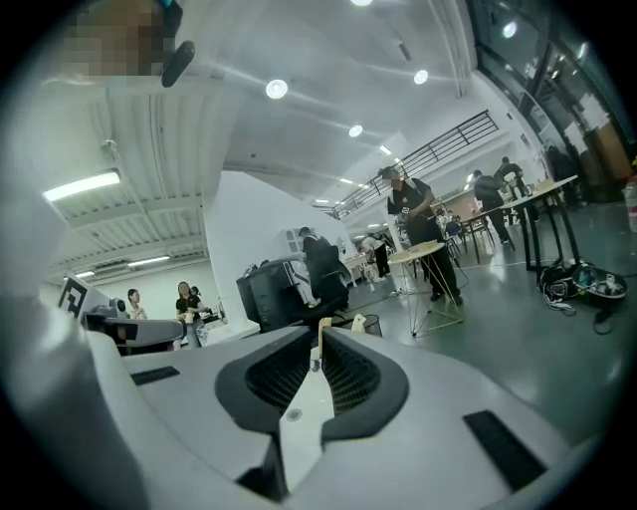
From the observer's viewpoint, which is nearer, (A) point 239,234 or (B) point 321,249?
(B) point 321,249

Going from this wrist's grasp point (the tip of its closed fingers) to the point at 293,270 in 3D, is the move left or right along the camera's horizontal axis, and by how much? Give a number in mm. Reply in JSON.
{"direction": "left", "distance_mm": 302}

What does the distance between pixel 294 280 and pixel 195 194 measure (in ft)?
7.55

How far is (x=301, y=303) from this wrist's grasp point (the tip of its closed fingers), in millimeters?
1789

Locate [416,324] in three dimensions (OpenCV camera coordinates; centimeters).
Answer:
(95.9, 69.7, 121.9)

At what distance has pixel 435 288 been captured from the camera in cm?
156.5

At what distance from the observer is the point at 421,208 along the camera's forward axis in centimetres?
139.5

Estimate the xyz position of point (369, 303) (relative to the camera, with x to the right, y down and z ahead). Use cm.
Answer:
(87.5, 85.4, 236.3)

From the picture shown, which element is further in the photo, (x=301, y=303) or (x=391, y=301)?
(x=391, y=301)

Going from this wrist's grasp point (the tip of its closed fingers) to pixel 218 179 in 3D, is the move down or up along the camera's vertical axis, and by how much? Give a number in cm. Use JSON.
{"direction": "up", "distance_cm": 107.9}

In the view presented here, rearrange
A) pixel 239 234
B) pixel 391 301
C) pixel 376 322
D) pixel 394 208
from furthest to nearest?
pixel 239 234, pixel 391 301, pixel 394 208, pixel 376 322

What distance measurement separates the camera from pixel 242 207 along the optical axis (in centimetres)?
302.2

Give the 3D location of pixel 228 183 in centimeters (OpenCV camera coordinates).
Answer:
(-206.8, -159.3, 303.4)

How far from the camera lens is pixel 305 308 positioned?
1608 millimetres

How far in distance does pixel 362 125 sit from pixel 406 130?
174.3cm

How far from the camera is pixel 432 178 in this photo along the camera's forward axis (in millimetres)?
4173

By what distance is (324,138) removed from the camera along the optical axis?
5266 mm

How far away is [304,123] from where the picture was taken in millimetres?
4334

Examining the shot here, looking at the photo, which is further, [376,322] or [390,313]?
[390,313]

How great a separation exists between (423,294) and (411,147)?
5.78m

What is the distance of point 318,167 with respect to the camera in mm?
6949

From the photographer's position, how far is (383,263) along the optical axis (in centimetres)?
373.0

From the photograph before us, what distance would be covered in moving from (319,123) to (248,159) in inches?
124.46

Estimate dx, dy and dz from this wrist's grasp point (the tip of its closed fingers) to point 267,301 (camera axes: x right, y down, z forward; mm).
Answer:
(-580, 525, 1566)

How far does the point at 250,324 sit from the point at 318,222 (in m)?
3.55

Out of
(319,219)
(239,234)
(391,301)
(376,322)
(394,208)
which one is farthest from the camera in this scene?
(319,219)

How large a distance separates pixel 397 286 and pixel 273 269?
2293mm
